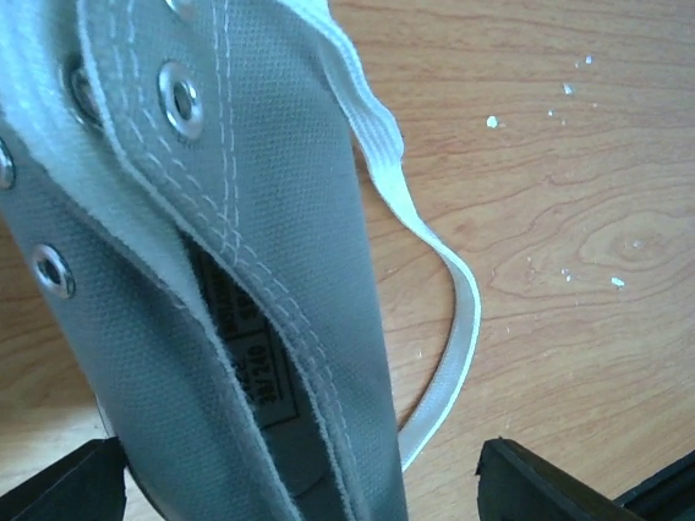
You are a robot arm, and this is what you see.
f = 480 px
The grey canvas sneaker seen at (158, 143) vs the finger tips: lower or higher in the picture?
higher
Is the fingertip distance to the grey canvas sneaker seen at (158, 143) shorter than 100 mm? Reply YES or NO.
YES
